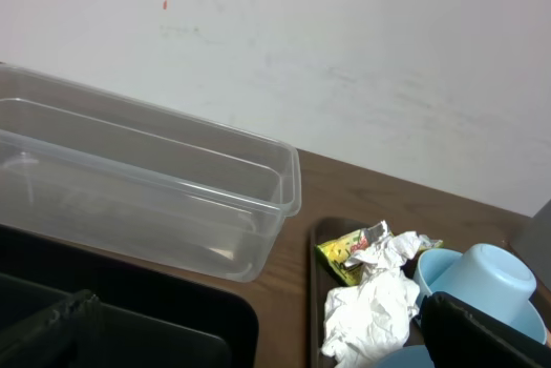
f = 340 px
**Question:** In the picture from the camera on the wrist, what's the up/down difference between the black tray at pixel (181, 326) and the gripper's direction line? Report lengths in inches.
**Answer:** down: 5.5

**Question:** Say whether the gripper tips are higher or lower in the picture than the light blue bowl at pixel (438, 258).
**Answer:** Lower

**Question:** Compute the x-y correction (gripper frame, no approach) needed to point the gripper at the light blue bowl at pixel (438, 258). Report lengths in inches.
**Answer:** right: 7.1; down: 5.6

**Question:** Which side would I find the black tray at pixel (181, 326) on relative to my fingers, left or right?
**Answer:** left

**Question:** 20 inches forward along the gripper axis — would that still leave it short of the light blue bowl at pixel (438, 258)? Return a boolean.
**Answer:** False

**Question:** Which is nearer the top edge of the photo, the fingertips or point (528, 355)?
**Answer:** The fingertips

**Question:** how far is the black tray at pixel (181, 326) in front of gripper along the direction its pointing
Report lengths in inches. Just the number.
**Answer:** 4.7

